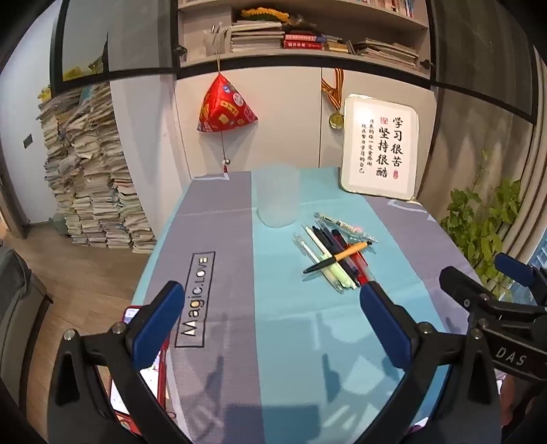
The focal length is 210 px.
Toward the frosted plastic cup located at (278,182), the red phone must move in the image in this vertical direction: up.
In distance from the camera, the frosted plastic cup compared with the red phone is farther.
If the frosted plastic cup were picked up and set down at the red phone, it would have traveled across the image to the left.
